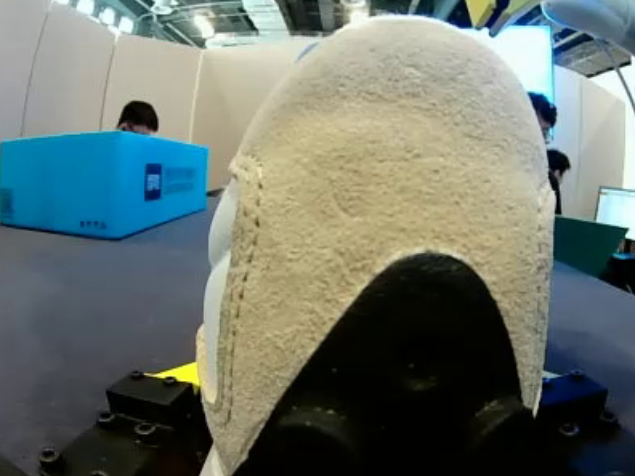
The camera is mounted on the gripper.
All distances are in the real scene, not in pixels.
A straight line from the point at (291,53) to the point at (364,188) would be 2.68 m long.
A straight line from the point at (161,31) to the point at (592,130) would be 6.49 m long.
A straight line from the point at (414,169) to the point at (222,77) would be 2.89 m long.
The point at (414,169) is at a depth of 0.05 m.
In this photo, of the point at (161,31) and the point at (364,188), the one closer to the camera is the point at (364,188).
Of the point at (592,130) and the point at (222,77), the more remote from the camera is the point at (222,77).
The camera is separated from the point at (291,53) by 2.33 m.
